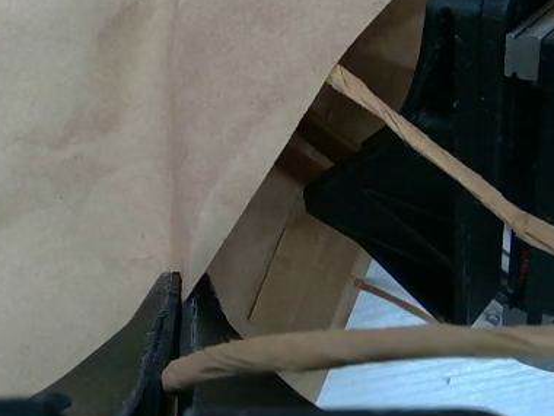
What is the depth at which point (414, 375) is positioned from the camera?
0.988 feet

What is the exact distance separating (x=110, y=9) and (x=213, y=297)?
20.5 cm

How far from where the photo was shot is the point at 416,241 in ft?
0.610

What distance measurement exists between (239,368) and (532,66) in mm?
79

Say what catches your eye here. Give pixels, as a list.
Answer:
- twisted handle [449, 340]

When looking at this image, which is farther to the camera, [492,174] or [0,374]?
[0,374]

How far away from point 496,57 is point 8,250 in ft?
0.825

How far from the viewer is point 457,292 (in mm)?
165

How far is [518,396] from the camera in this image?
11.63 inches

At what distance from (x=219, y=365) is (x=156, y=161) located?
211 millimetres

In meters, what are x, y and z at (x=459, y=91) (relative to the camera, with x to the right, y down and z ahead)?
(0.040, -0.026, 0.127)

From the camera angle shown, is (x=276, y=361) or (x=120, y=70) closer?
(x=276, y=361)

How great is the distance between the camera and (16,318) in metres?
0.275

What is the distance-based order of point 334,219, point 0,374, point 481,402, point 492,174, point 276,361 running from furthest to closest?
point 481,402, point 0,374, point 334,219, point 492,174, point 276,361

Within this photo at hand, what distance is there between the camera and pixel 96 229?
28.6 centimetres

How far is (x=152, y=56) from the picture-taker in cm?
27.6

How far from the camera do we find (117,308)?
0.284 m

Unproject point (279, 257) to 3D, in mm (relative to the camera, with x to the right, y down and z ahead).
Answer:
(0, 25, 291)
